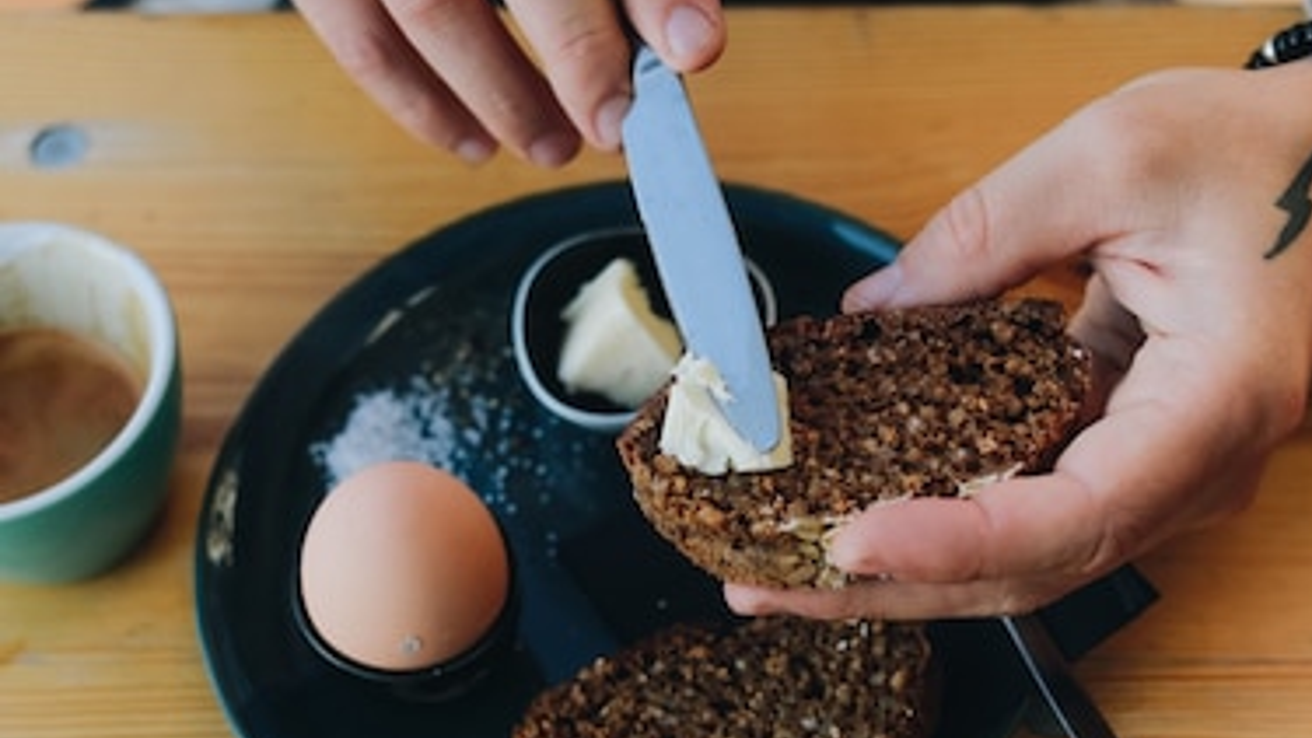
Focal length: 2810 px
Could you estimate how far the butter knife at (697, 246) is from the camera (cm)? Its depth is about 67.8 centimetres.
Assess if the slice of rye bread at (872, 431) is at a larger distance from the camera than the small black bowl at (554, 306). No
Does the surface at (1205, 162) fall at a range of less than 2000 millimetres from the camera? Yes
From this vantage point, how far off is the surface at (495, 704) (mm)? It's about 725 millimetres away.
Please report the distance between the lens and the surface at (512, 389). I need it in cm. Maybe 78.7 centimetres.
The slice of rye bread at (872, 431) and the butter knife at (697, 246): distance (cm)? 6.1 centimetres
